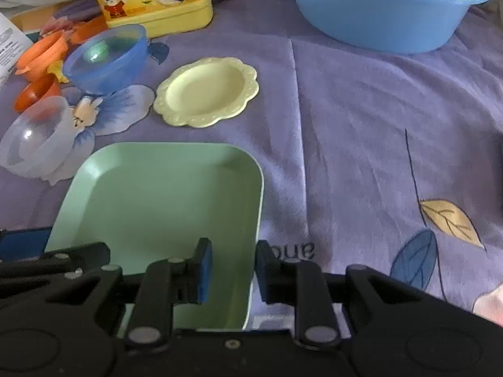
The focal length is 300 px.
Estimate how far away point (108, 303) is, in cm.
7.1
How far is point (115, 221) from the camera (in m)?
0.183
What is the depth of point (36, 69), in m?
0.361
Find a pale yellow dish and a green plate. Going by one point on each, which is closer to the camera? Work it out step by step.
Pale yellow dish: at (210, 90), depth ≈ 27.3 cm
Green plate: at (147, 200), depth ≈ 18.8 cm
Depths: 18.8 < 27.3
Closer to the camera: green plate
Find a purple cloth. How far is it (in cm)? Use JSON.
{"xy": [329, 118], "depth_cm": 22.9}
